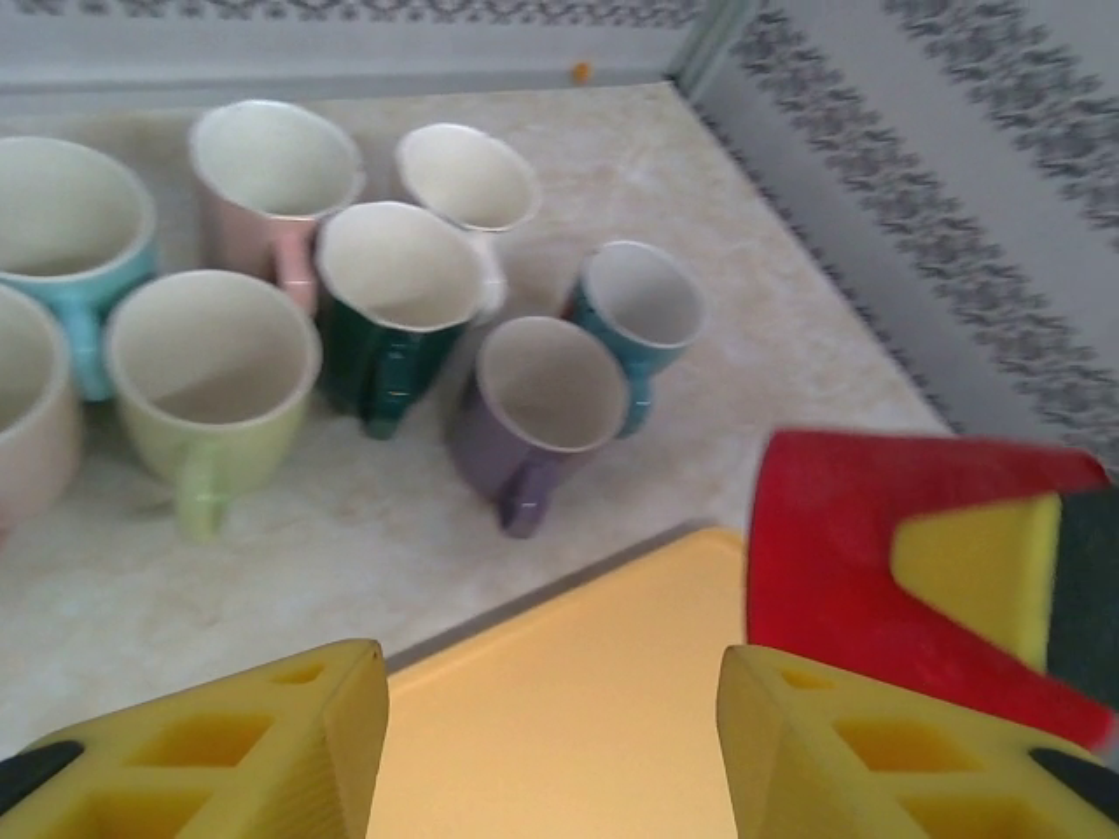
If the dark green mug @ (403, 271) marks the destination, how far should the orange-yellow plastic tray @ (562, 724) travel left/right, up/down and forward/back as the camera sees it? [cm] 8.6 cm to the left; 24.4 cm up; 0.5 cm forward
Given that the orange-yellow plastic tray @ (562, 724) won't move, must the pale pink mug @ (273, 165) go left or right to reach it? right
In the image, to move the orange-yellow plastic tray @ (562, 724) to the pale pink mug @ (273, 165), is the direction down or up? up
